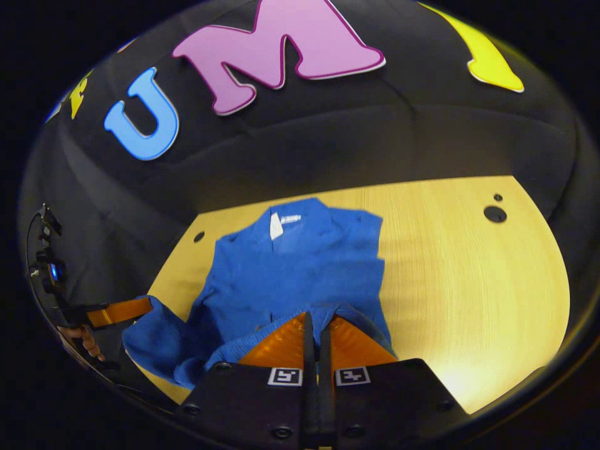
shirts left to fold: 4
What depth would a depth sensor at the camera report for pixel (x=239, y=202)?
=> around 25.2 inches
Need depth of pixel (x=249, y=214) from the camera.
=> around 24.5 inches
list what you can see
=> Blue garment, light wood table, colorful letters, black backdrop, gripper jaws, another orange-tipped gripper
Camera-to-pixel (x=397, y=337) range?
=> around 8.8 inches
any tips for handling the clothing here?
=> Grip an edge, lift slowly, avoid bunching
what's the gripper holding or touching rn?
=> It looks to be gripping the lower edge of the blue garment.
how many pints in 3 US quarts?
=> There are 6 US pints in 3 US quarts.
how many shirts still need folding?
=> 4 shirts
